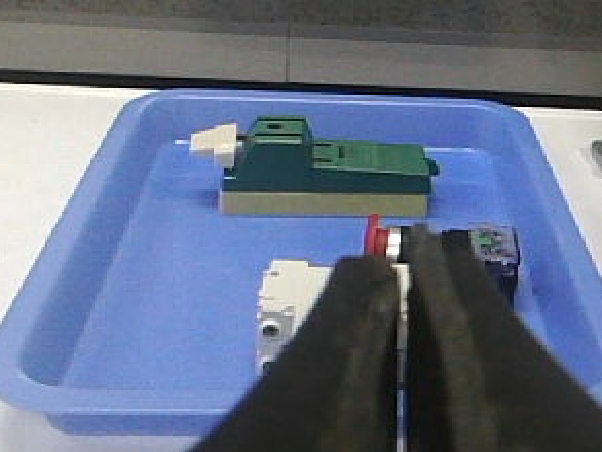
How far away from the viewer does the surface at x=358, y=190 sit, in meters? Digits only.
0.575
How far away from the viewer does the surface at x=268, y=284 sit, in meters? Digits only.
0.447
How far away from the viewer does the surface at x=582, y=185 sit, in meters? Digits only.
0.632
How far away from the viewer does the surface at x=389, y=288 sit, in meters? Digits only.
0.114
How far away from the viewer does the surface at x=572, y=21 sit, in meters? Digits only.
0.711
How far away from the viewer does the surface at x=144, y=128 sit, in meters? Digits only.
0.646
